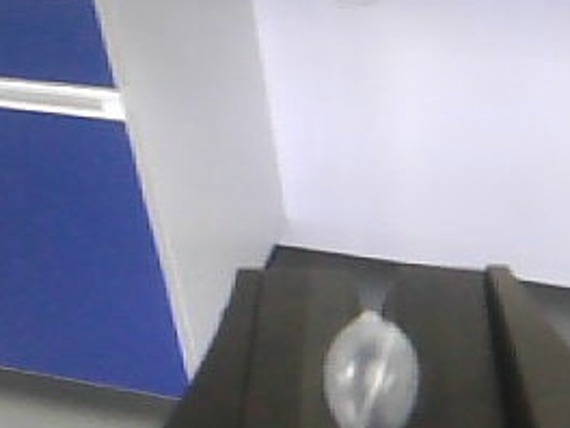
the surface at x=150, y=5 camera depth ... 111.1 cm
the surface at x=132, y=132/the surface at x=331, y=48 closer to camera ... The surface at x=132, y=132
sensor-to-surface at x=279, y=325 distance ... 10.8 cm
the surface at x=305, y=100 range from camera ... 145.9 cm
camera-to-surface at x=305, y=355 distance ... 10.3 cm
